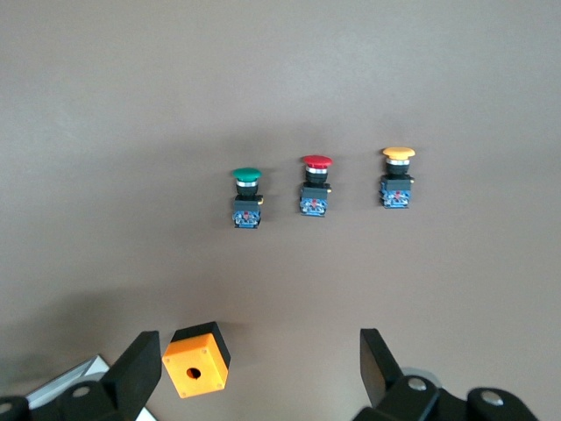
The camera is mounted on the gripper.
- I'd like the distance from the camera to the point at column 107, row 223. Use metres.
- 0.494 metres
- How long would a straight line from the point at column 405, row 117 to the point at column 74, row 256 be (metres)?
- 0.518 metres
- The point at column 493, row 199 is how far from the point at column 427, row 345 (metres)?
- 0.252 metres
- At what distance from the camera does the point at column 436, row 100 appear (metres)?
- 0.433 metres
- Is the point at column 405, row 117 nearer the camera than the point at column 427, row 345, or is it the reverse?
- the point at column 405, row 117
